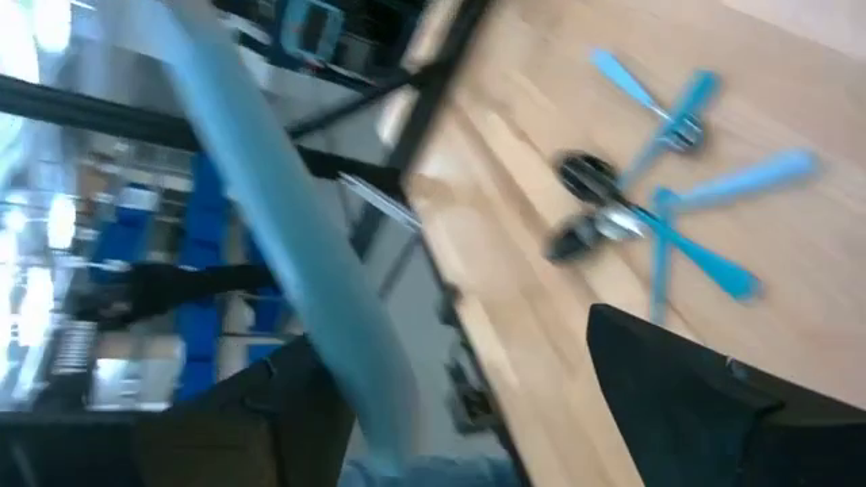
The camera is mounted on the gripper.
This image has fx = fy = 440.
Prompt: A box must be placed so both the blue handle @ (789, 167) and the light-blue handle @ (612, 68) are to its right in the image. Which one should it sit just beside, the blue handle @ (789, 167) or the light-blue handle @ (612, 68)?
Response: the light-blue handle

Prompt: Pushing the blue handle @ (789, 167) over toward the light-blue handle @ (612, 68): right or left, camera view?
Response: left

